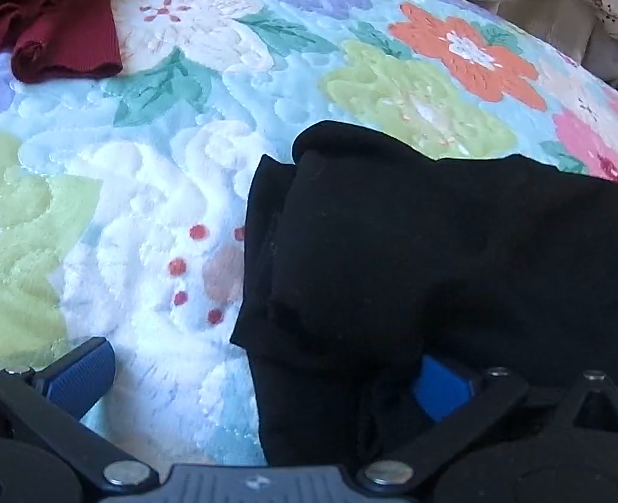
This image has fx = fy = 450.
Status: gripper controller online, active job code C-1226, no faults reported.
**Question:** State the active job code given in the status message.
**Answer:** The active job code is C-1226.

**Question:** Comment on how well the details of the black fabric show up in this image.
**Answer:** The black fabric is so dark that most of its folds and texture are hard to make out.

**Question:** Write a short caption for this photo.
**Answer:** A gripper reaches toward folded black fabric on a colourful floral quilt.

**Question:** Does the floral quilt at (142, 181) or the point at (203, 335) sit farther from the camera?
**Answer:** The floral quilt at (142, 181).

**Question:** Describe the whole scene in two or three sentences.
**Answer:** A piece of folded black fabric lies on a light blue quilt covered in large white, green, orange and pink flowers. A dark red piece of fabric with a ribbed edge is partly visible at the top left. Dark gripper fingers with blue pads come in from the bottom of the view.

